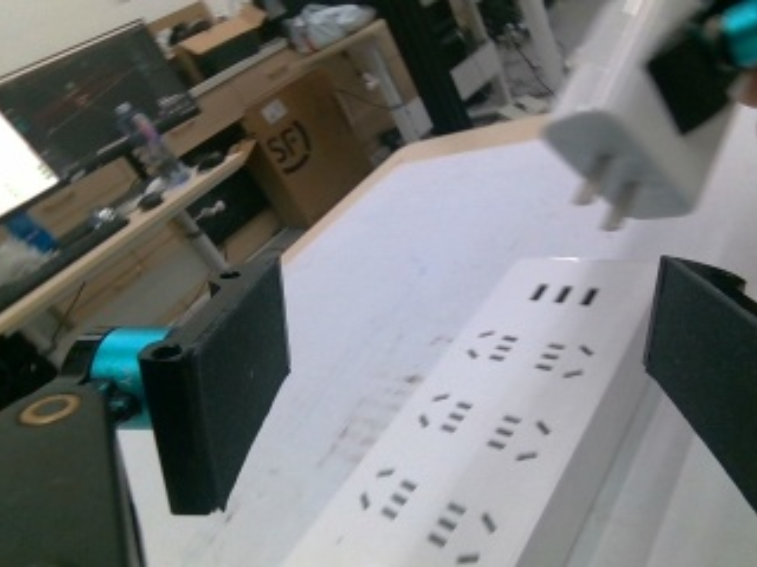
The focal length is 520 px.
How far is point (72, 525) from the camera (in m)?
0.047
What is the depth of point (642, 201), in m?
0.148
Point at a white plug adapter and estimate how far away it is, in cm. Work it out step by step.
Location: (642, 164)
Edges: (569, 81), (719, 139)
Span in pixels = √((719 − 569)² + (139 − 81)²) = 161 px
Physical span ≈ 4.5 cm
Depth = focal length × physical span / span in pixels = 520 × 4.5 / 161 = 14.5 cm
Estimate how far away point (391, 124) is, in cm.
282.8
